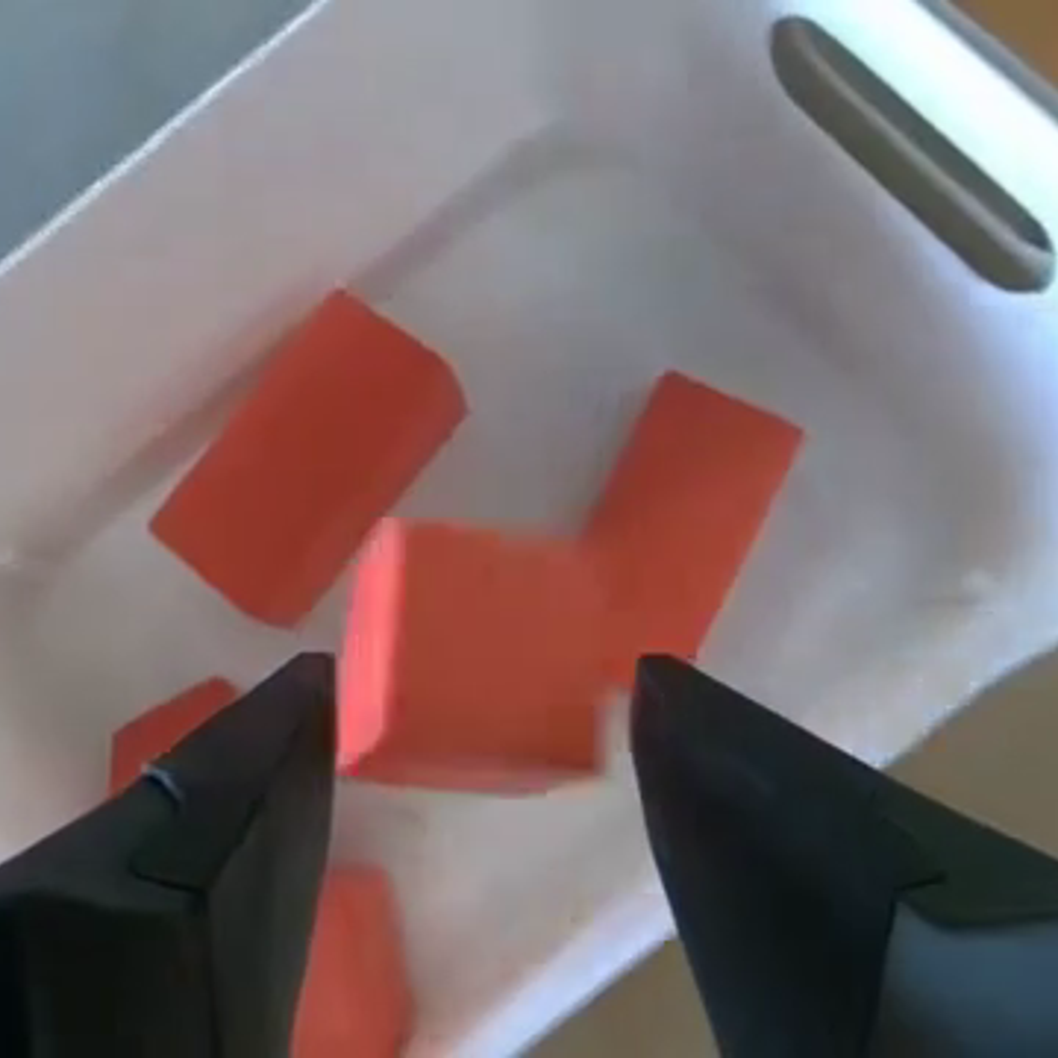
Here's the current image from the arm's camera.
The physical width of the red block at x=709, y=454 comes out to 30 mm.
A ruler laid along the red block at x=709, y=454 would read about 52 mm.
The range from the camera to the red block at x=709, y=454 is 182 mm.
